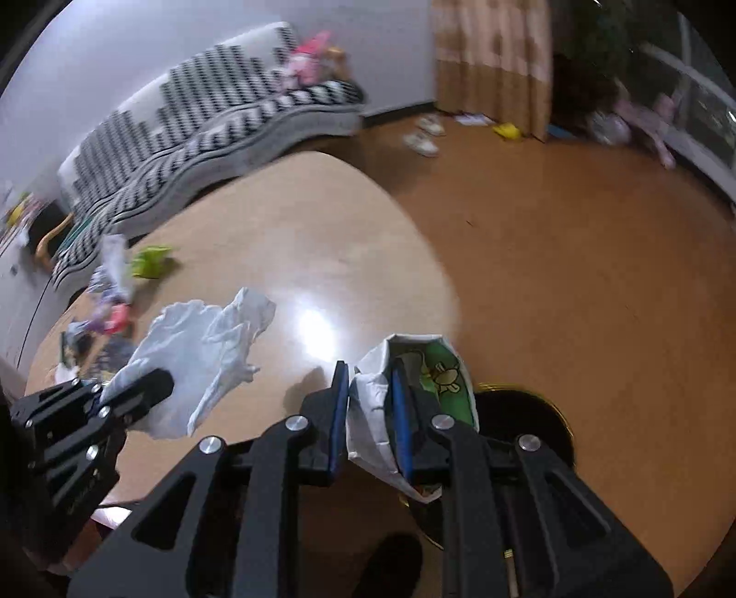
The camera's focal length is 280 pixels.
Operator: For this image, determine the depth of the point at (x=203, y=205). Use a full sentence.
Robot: The camera sees the point at (x=203, y=205) at a depth of 18.2 in.
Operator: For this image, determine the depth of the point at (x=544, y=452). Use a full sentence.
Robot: The camera sees the point at (x=544, y=452) at a depth of 2.5 in.
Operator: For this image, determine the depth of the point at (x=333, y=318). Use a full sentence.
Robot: The camera sees the point at (x=333, y=318) at a depth of 9.4 in.
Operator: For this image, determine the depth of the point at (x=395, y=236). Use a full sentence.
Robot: The camera sees the point at (x=395, y=236) at a depth of 11.3 in.
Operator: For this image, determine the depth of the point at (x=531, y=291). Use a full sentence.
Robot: The camera sees the point at (x=531, y=291) at a depth of 28.2 in.
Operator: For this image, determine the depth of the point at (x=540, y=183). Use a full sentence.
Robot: The camera sees the point at (x=540, y=183) at a depth of 39.8 in.
